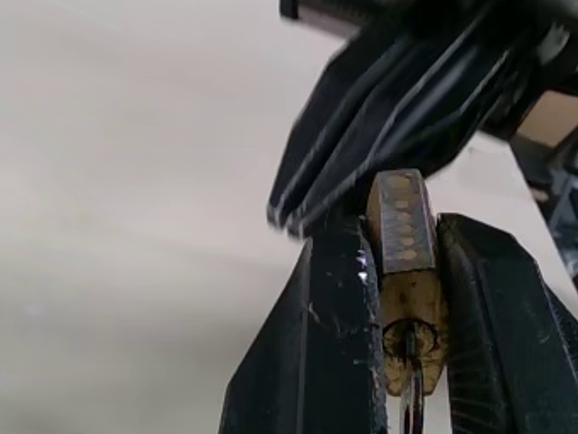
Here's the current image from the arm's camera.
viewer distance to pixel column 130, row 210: 12 inches
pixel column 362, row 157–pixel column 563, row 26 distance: 2 inches
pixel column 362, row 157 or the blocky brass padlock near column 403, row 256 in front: the blocky brass padlock near column 403, row 256
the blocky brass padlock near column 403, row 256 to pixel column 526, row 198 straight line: 20 inches
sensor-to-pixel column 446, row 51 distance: 5 inches
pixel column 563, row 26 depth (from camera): 5 inches
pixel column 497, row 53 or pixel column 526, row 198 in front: pixel column 497, row 53
